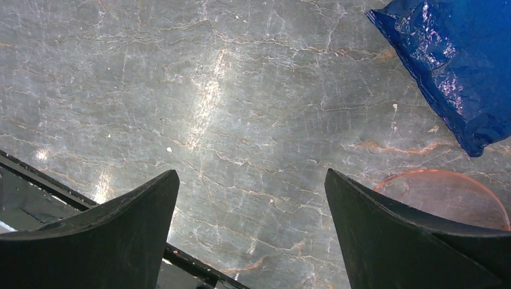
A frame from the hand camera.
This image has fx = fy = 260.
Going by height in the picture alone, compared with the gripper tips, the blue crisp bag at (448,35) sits higher.
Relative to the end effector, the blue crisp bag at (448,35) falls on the right.
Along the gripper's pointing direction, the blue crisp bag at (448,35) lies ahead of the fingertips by 12.9 centimetres.
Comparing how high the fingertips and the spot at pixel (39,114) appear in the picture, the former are lower.
